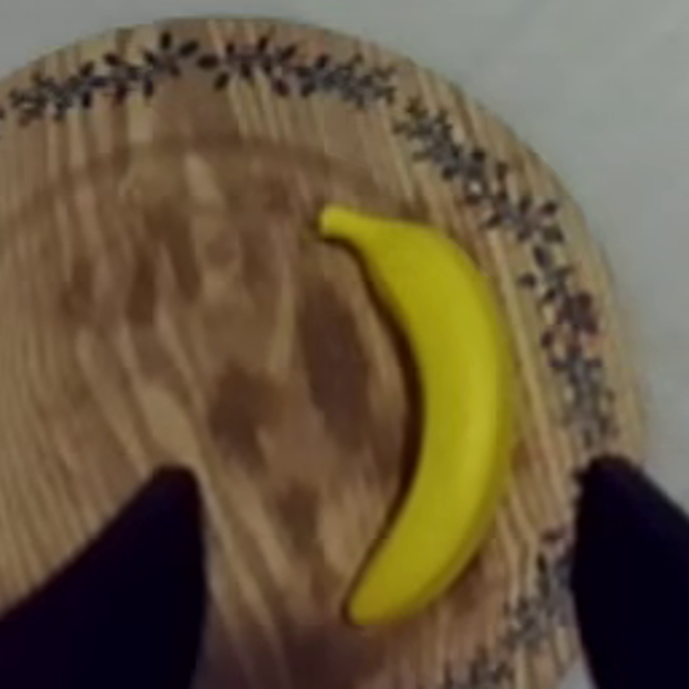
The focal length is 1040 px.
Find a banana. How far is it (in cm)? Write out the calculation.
Location: (432, 288)
Endpoints: (411, 223), (437, 597)
Size in the image = √((437 − 411)² + (597 − 223)²) = 375 px
Actual size ≈ 14.1 cm
Distance from the camera = focal length × actual size / size in the image = 1040 × 14.1 / 375 = 39.1 cm
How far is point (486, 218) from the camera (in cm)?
41.1
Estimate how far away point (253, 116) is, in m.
0.43
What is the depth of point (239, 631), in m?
0.37
